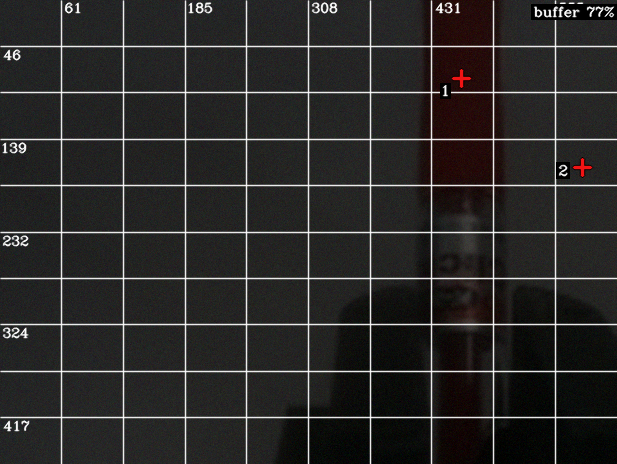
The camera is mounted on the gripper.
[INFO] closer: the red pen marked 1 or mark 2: red pen marked 1
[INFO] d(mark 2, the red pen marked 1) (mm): 157
